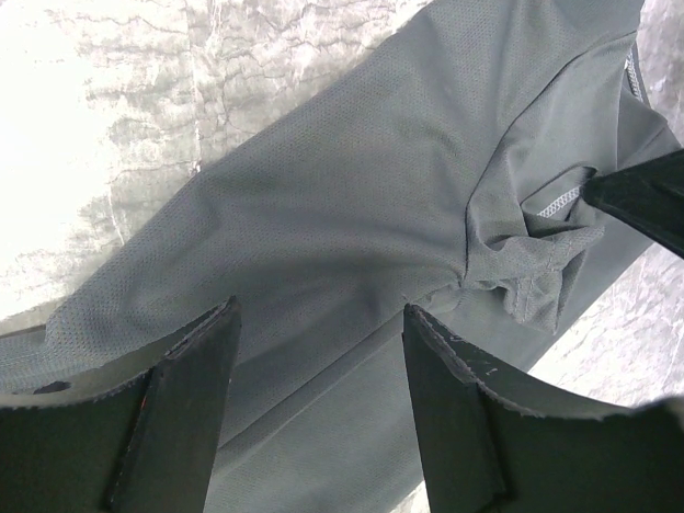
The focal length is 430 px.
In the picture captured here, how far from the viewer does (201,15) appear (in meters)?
0.157

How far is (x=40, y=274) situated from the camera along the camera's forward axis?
14.8cm

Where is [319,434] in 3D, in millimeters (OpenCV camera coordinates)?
(-11, 88, 210)

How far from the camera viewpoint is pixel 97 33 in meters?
0.144

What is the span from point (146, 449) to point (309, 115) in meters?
0.134

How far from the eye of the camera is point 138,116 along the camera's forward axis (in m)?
0.153

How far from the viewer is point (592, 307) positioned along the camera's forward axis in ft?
0.959

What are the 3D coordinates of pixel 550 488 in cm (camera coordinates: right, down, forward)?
(2.7, 3.0, 5.4)

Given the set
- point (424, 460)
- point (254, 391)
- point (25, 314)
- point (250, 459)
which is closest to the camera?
point (424, 460)

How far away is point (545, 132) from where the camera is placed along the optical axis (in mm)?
227

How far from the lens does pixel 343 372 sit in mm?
189

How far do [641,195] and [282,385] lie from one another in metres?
0.203

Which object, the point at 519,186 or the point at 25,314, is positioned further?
the point at 519,186

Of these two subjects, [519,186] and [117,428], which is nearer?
[117,428]

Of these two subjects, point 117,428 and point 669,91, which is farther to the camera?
point 669,91

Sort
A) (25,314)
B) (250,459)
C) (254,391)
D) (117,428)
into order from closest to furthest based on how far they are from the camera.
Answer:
(117,428) → (25,314) → (254,391) → (250,459)

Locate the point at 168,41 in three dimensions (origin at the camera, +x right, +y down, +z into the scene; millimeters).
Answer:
(-63, -78, 154)

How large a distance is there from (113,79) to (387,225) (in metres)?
0.118

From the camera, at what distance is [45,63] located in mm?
139

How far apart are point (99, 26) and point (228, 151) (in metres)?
0.058

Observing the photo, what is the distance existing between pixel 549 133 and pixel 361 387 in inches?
6.63

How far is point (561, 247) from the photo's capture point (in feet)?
0.663

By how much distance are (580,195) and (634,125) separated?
60 mm
